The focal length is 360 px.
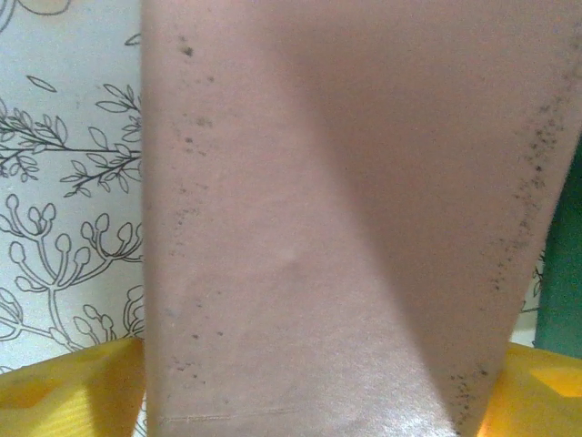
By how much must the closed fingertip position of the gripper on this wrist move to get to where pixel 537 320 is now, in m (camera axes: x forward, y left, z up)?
(0.005, -0.067, 0.007)

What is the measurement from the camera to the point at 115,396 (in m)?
0.078

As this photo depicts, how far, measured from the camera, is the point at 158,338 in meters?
0.062

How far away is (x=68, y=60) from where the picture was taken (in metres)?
0.073

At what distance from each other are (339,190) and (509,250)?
1.25 inches

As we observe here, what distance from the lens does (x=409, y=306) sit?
0.063m

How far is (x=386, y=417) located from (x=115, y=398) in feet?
0.192

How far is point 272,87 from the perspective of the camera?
5.1 centimetres

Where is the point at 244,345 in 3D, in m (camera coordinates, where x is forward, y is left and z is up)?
(0.063, 0.009, -0.023)

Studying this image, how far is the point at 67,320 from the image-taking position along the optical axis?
91 mm

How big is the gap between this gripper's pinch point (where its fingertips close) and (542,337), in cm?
6.8

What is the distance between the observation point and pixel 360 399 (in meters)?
0.068

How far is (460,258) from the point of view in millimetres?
61

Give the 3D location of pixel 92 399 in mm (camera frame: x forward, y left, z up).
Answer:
(69, 40, -36)

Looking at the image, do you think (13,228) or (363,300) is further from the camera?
(13,228)

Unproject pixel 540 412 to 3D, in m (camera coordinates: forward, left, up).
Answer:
(0.060, -0.042, -0.033)

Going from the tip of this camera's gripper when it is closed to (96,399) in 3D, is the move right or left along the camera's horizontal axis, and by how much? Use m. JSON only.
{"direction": "left", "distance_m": 0.041}

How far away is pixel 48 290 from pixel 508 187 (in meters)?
0.104

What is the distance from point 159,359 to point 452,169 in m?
0.060

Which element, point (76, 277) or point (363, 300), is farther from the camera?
point (76, 277)

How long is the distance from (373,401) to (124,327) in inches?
2.56

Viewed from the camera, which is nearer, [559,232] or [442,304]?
[442,304]

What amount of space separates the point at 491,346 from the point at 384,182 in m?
0.039

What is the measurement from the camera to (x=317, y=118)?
0.173 ft
